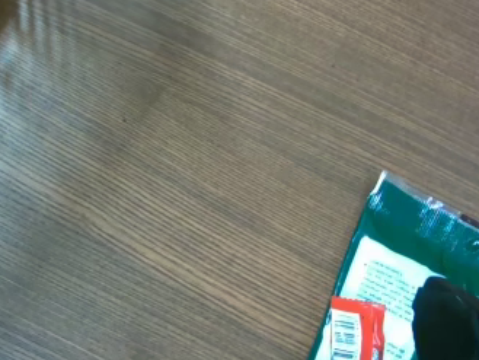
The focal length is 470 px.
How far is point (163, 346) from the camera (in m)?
0.27
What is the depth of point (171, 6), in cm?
32.3
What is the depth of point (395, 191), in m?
0.30
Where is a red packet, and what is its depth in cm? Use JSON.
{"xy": [357, 337], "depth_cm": 27.4}
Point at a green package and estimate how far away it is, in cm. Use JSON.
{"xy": [420, 241], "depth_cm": 29.3}
